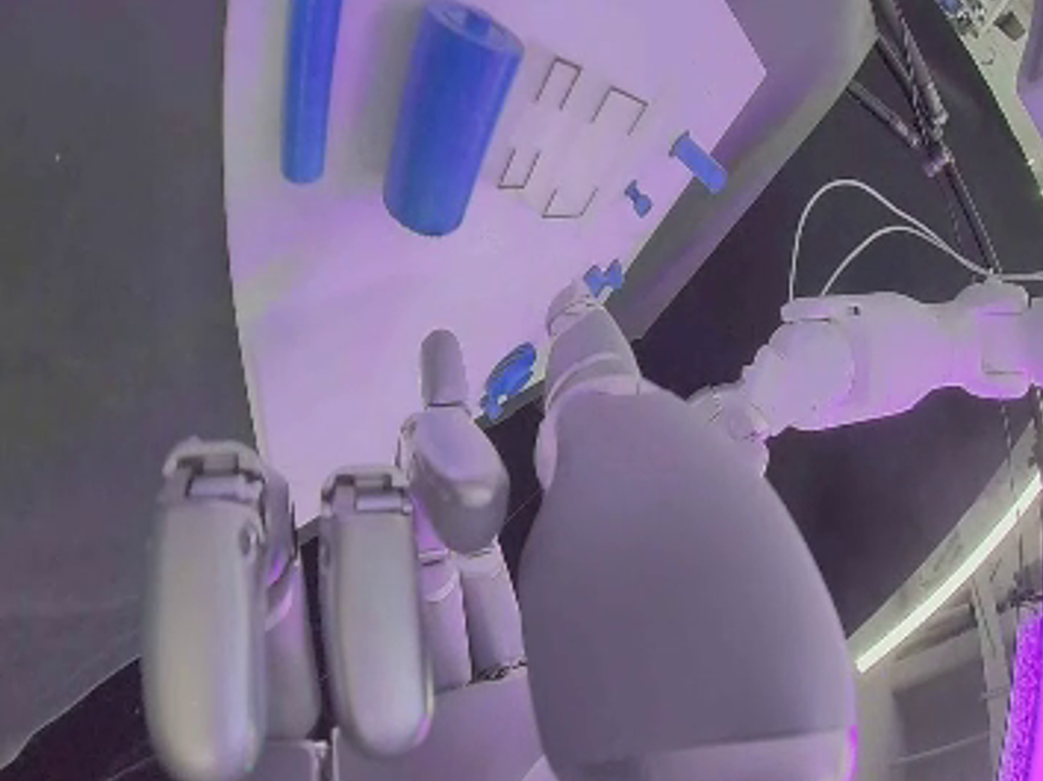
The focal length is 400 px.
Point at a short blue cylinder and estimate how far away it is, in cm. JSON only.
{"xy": [464, 60], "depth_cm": 8.7}
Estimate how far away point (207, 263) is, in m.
0.104
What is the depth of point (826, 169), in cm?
52.8
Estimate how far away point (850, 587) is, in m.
0.961
